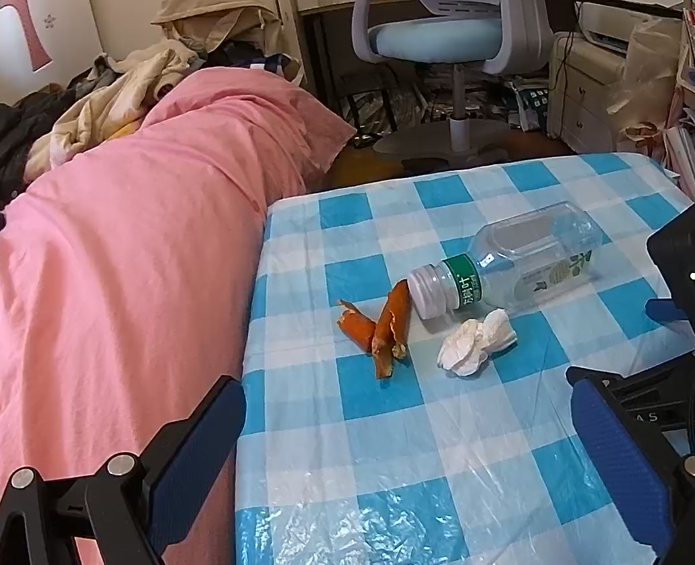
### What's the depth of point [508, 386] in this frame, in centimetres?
25.5 centimetres

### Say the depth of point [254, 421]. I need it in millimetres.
270 millimetres

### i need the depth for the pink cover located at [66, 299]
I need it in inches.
13.1 inches

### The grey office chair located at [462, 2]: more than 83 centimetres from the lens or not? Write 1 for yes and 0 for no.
0

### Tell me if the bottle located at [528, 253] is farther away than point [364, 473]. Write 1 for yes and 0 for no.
1

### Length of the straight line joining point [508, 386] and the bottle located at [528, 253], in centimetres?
9.7 centimetres

